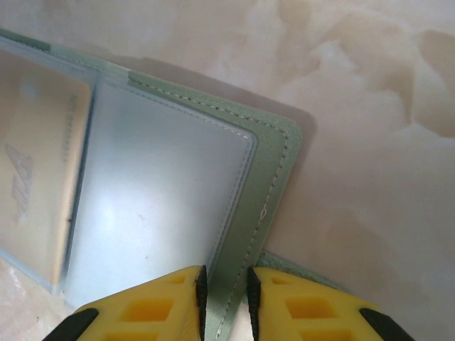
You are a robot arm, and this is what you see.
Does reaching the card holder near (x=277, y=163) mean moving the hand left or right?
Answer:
right
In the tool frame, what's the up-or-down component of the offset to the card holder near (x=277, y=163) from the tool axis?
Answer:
up by 40 mm
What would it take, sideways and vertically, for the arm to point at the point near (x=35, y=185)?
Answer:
left by 79 mm, up by 19 mm
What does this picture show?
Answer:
A green stitched holder with clear plastic pockets lies on a pale marbled surface, with a yellow and black gripper at the bottom edge.
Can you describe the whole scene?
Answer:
A green holder with stitched edges and clear plastic pockets lies on a beige, marble-patterned surface. A tan card-like item sits in the pocket on the left. The yellow gripper fingers with black tips reach in from the bottom of the view.
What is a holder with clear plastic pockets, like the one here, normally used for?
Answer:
It is used to store and carry cards.
